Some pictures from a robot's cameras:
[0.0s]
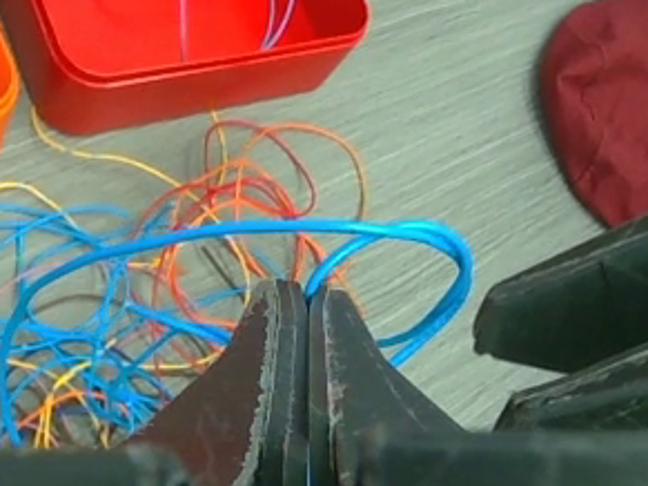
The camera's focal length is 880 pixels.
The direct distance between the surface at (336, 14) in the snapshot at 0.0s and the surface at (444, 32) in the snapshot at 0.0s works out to 11.4 cm.
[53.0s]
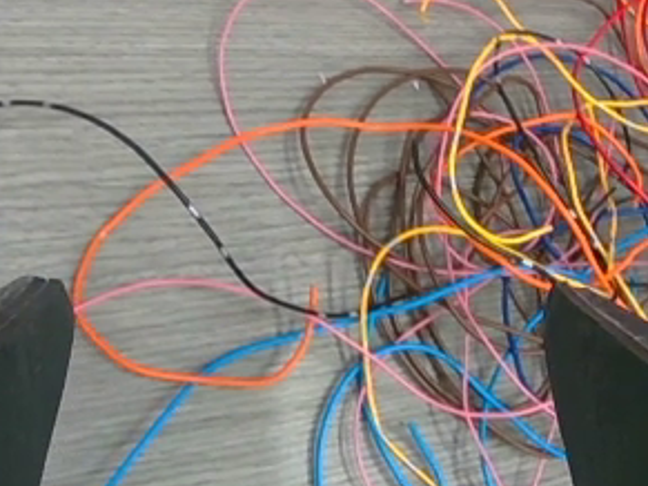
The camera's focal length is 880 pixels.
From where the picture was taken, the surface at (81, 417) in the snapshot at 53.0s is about 23.0 cm away.
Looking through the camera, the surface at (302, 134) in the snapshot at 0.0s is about 51.5 cm away.
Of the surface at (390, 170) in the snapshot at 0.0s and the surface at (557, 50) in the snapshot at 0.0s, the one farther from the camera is the surface at (557, 50) in the snapshot at 0.0s.
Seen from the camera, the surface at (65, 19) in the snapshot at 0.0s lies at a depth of 47.0 cm.
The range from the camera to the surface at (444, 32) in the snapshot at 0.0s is 59.9 cm.
